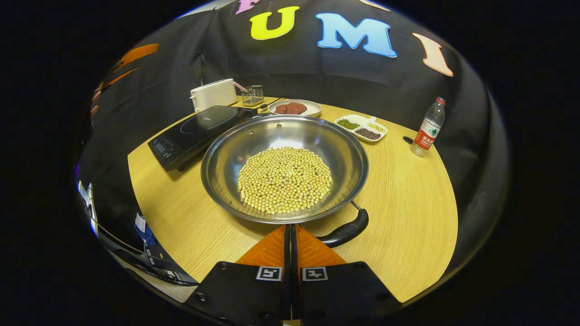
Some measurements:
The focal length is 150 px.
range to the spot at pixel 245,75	27.8 inches
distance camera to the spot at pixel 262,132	12.7 inches
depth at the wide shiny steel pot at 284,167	11.1 inches
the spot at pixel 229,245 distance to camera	6.9 inches
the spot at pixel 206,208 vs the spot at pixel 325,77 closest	the spot at pixel 206,208
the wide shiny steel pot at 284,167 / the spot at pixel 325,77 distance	22.7 inches
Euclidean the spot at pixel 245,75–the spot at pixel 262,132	27.8 inches
